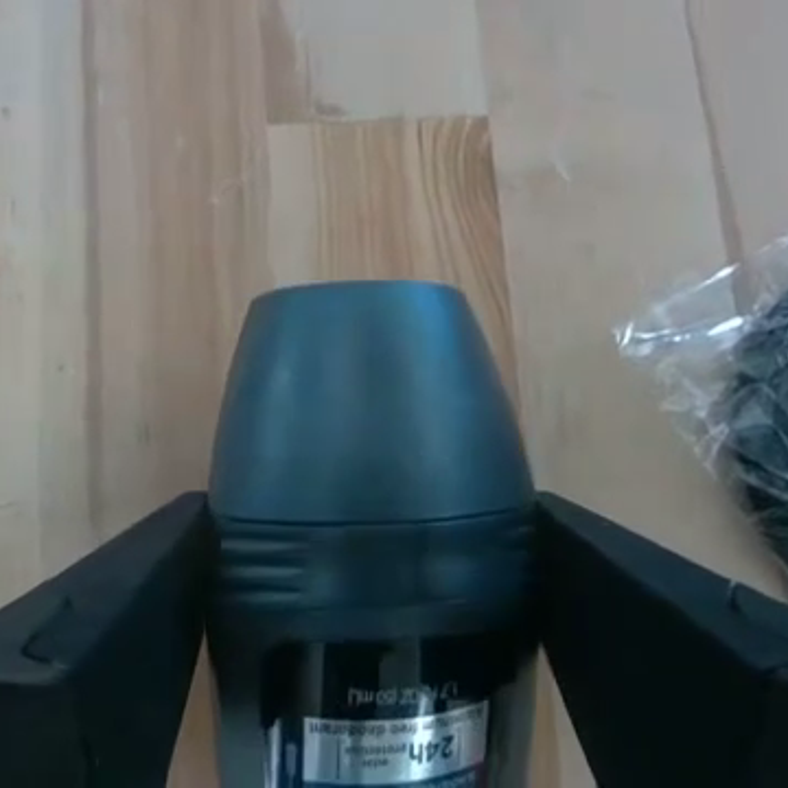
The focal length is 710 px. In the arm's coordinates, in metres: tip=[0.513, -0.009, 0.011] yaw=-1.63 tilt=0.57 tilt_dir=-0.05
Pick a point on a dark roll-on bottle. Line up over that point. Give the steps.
Dark roll-on bottle: at (375, 511)
Spot straight below the gripper: (378, 524)
Error right in the image ~ -0.002 m
Error up in the image ~ 0.000 m
Image right, in the arm's axes = (cos(yaw), sin(yaw)) = (cos(-1.63), sin(-1.63)) = (-0.059, -0.998)
Image up, in the arm's axes = (-sin(yaw), cos(yaw)) = (0.998, -0.059)
Move = error right * image right + error up * image up = -0.002 * (-0.059, -0.998) + 0.000 * (0.998, -0.059) = (0.000, 0.002) m
Target = tip + move = (0.513, -0.009) + (0.000, 0.002) = (0.513, -0.007) m
Length of the move = sqrt(0.000**2 + 0.002**2) = 0.002 m
Lined up already (within 0.02 m)? 0.002 < 0.02, so yes
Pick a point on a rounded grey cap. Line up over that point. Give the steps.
Rounded grey cap: at (368, 436)
Spot straight below the gripper: (378, 524)
Error right in the image ~ -0.003 m
Error up in the image ~ 0.009 m
Image right, in the arm's axes = (cos(yaw), sin(yaw)) = (cos(-1.63), sin(-1.63)) = (-0.059, -0.998)
Image up, in the arm's axes = (-sin(yaw), cos(yaw)) = (0.998, -0.059)
Move = error right * image right + error up * image up = -0.003 * (-0.059, -0.998) + 0.009 * (0.998, -0.059) = (0.009, 0.002) m
Target = tip + move = (0.513, -0.009) + (0.009, 0.002) = (0.522, -0.007) m
Length of the move = sqrt(0.009**2 + 0.002**2) = 0.009 m
Lined up already (within 0.02 m)? 0.009 < 0.02, so yes
